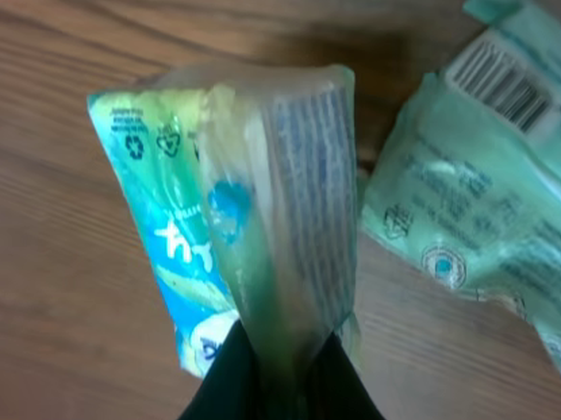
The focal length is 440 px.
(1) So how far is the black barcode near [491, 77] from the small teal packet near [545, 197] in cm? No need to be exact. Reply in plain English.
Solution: Close to 3 centimetres.
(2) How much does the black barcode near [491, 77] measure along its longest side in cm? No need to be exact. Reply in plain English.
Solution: It measures roughly 2 centimetres.
